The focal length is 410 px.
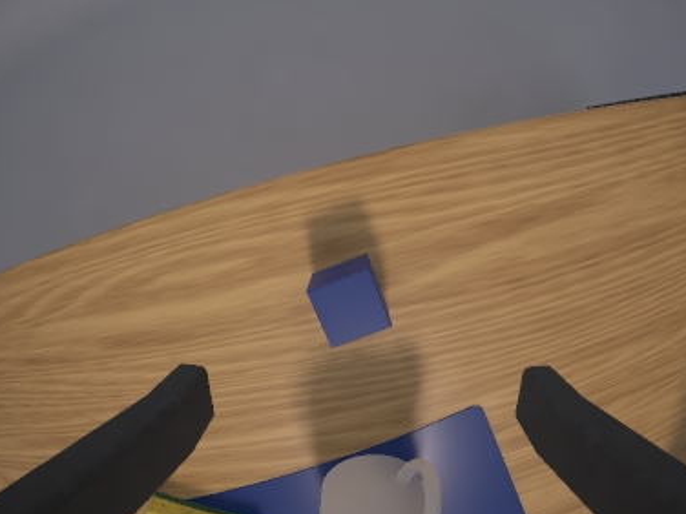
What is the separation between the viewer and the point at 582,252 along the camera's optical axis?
0.823 feet

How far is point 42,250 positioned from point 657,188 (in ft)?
4.263

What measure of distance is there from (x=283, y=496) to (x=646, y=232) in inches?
14.16

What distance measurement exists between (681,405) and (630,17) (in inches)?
39.75

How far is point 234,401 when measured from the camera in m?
0.284

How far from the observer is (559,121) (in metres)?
0.231

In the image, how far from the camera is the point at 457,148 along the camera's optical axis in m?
0.238

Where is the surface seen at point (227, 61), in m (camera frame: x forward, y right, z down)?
(0.830, -0.268, -0.440)

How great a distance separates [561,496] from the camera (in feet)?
1.006

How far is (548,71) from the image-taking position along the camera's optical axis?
2.662 feet

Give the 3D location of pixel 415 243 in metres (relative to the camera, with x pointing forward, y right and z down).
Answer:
(0.252, 0.045, -0.008)

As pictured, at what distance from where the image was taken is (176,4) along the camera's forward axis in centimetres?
79.6

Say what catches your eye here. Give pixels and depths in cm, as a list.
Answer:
- cube (349,301): 22.3 cm

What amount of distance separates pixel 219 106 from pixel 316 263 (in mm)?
738

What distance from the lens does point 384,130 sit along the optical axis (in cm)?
86.0
